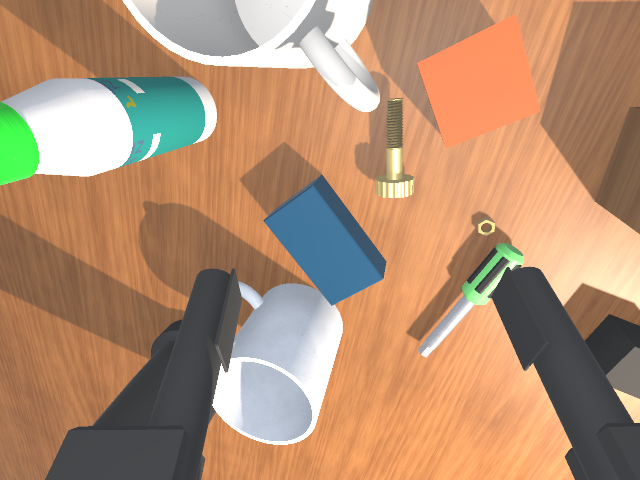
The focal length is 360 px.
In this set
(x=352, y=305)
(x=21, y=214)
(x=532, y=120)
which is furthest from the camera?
(x=21, y=214)

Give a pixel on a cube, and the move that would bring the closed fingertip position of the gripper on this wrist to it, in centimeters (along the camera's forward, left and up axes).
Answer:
[618,353], offset (12.0, -16.8, -5.7)

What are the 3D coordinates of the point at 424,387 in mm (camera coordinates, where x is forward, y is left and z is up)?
(300, -87, -123)

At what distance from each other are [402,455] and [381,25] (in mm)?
356

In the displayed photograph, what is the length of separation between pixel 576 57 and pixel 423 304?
0.174m

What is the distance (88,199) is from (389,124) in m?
0.258

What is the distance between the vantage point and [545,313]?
8.4 cm

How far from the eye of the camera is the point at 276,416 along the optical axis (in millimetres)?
259

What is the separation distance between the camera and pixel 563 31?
7.20 inches

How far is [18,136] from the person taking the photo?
13.0 centimetres

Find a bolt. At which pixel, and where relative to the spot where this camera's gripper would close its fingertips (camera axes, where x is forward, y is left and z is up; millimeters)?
(394,157), offset (114, -31, 61)

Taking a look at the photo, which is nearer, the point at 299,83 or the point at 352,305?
the point at 299,83

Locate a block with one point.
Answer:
(480, 83)

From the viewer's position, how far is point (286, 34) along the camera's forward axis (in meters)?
0.121

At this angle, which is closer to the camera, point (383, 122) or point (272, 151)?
point (383, 122)

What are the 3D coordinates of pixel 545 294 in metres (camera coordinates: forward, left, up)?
(0.087, -0.055, -0.013)

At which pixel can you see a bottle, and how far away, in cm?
(100, 124), 15.6 cm

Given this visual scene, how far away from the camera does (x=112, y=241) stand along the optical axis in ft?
1.041

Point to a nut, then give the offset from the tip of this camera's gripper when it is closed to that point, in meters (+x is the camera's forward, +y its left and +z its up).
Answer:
(488,230), offset (0.133, -0.095, 0.018)

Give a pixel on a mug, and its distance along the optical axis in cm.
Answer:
(289, 346), 22.6 cm

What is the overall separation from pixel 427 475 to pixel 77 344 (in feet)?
1.273

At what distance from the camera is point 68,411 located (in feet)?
1.495

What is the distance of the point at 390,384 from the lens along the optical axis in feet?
1.010
